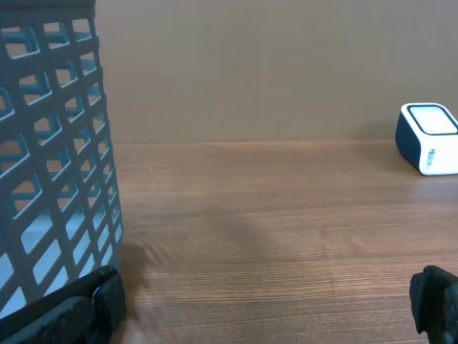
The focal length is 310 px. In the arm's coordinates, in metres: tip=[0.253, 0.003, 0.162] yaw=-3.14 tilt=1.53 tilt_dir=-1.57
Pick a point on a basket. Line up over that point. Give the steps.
Basket: pixel (44, 209)
Spot straight below the gripper: below the picture
Error right in the picture ≈ -0.130 m
Error up in the picture ≈ 0.077 m
Picture right, in the arm's axes = (cos(yaw), sin(yaw)) = (cos(-3.14), sin(-3.14)) = (-1.000, -0.002)
Picture up, in the arm's axes = (-sin(yaw), cos(yaw)) = (0.002, -1.000)
Move = error right × picture right + error up × picture up = -0.130 × (-1.000, -0.002) + 0.077 × (0.002, -1.000) = (0.130, -0.077) m
Goal = tip + move = (0.253, 0.003) + (0.130, -0.077) = (0.383, -0.074) m
Distance to move = √(0.130² + (-0.077)²) = 0.151 m
Lined up to begin with (within 0.02 m)? 0.151 ≥ 0.02, so no
